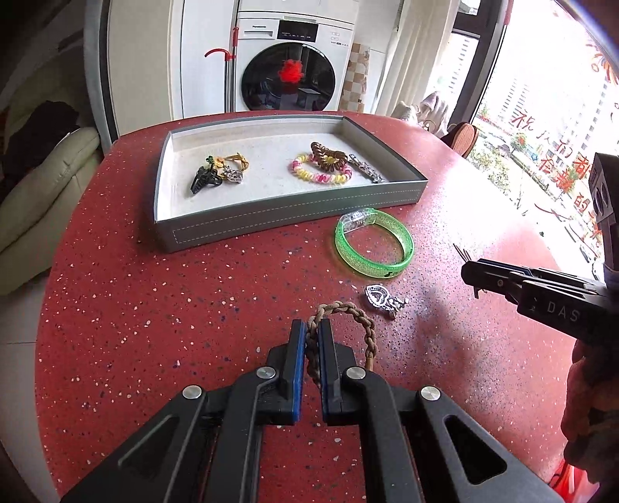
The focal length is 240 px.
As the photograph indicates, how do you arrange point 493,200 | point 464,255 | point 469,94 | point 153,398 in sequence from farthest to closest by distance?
point 469,94 → point 493,200 → point 464,255 → point 153,398

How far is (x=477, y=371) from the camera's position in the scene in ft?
0.500

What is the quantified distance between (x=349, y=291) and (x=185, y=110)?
1299 millimetres

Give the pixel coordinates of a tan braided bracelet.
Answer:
[364, 321]

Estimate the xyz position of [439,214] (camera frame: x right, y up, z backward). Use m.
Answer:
(0.166, 0.066, -0.276)

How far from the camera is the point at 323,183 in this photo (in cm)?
26.1

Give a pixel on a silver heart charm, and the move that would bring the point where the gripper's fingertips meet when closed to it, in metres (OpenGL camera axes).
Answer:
(381, 298), offset (0.054, 0.009, -0.048)

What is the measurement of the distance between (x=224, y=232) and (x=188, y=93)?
1198mm

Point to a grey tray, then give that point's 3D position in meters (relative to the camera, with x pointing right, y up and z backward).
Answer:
[290, 221], at (-0.019, 0.040, -0.214)

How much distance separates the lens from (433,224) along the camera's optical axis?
26.0cm

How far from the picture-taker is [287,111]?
0.436 metres

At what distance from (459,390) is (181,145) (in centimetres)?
43.2

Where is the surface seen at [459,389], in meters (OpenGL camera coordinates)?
(0.115, -0.097, -0.143)

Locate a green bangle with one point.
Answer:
[387, 267]

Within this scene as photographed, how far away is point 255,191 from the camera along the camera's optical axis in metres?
0.238

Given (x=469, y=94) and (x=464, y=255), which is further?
(x=469, y=94)

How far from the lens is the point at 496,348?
0.167m

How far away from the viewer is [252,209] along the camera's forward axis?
0.601 ft

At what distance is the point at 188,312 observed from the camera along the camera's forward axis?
0.153 metres

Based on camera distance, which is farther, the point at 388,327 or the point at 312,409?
the point at 388,327

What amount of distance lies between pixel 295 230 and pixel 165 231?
0.115 meters

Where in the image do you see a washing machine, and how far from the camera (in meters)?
(290, 74), 0.923 meters

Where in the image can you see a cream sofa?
(47, 209)
